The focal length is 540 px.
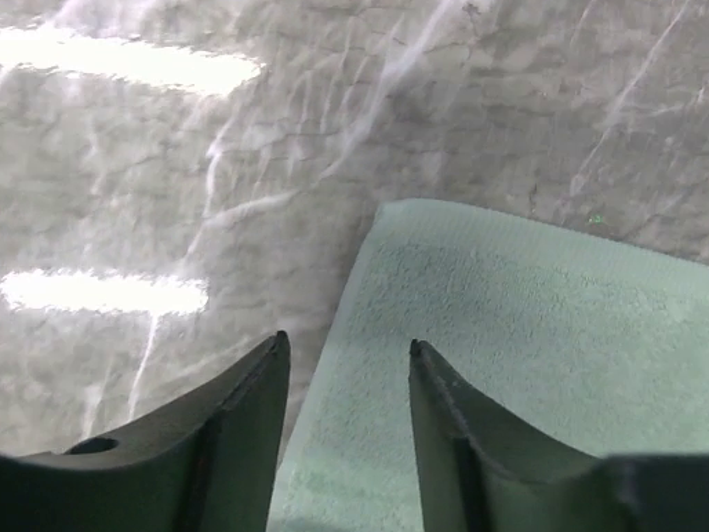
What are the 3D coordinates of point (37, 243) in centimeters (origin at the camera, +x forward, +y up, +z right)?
(17.5, 0.7, -10.1)

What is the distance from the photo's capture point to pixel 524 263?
19.7 centimetres

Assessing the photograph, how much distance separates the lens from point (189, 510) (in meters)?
0.071

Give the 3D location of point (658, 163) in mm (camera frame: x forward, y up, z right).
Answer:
(193, 37, 110)

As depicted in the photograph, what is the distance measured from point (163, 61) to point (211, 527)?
5.37 inches

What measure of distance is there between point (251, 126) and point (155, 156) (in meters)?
0.032

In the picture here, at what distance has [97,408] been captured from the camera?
0.631 feet

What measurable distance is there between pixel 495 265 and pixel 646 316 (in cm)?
6.9

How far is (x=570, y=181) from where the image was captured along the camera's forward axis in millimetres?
191

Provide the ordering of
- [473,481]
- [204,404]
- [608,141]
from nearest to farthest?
[473,481] < [204,404] < [608,141]

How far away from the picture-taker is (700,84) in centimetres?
18.7

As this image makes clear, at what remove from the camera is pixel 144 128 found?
0.556 feet

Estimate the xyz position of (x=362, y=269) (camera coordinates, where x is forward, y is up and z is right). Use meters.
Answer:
(0.190, -0.001, 0.003)

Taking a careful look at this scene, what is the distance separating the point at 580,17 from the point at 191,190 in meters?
0.138

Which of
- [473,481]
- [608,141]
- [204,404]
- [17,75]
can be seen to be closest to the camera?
[473,481]

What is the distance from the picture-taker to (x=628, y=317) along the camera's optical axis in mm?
208

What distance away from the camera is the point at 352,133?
17.7 cm

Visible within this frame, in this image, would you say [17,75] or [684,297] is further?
[684,297]

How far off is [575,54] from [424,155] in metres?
0.060

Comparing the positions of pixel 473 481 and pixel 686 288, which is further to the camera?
pixel 686 288

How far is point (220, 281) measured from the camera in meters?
0.185

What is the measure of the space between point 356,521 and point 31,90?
193mm

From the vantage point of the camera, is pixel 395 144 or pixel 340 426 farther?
pixel 340 426
